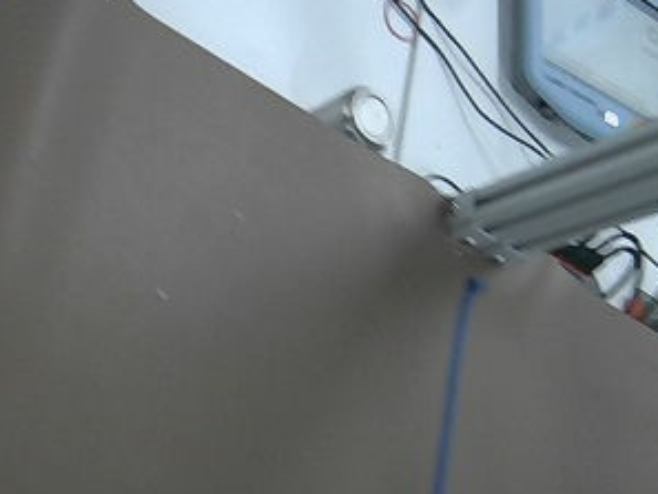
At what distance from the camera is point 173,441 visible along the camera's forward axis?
0.54 m

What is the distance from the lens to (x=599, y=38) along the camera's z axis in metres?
1.14

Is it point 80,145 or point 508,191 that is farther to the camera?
point 508,191

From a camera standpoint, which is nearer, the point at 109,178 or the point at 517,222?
the point at 109,178

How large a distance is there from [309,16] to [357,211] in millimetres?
270

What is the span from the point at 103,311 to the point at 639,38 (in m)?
0.84

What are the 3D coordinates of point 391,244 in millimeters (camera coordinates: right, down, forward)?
(40, -1, 688)

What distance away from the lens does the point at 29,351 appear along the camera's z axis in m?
0.50

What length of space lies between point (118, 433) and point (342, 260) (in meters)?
0.20

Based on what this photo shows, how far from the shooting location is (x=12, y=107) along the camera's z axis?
0.54 metres

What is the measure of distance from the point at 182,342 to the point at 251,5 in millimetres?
379

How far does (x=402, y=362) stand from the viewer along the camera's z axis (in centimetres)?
66.1

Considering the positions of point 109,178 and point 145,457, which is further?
point 109,178

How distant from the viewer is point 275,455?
576mm

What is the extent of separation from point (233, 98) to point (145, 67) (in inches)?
2.48

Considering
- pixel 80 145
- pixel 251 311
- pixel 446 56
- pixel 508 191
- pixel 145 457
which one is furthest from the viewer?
pixel 446 56

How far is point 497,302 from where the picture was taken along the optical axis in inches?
28.98

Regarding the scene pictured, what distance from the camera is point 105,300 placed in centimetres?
53.7

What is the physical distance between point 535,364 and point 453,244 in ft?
0.34

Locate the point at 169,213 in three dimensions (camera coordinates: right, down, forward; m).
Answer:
(-0.091, -0.019, 0.581)

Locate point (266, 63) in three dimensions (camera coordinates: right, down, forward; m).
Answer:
(-0.051, -0.148, 0.837)

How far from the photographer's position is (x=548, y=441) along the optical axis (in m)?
0.73

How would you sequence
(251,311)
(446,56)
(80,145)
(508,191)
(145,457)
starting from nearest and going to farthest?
(145,457), (80,145), (251,311), (508,191), (446,56)
